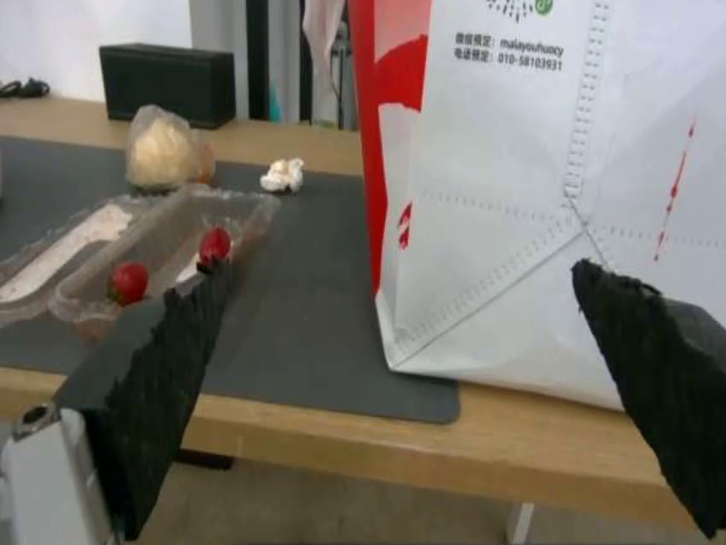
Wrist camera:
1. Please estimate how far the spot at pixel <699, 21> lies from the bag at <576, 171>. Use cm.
Approximately 7.5 cm.
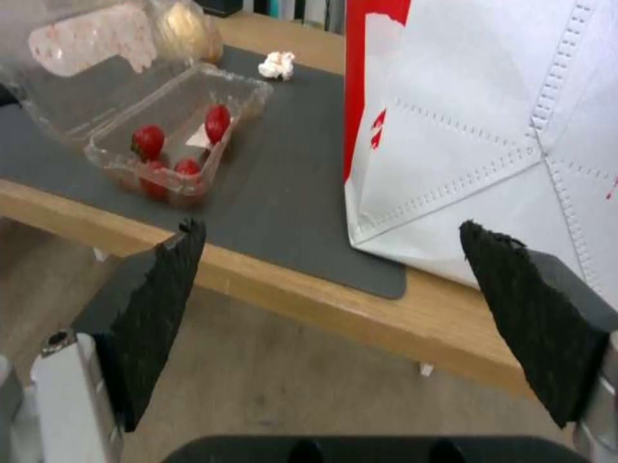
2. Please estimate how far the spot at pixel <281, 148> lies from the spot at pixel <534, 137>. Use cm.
Approximately 23.9 cm.
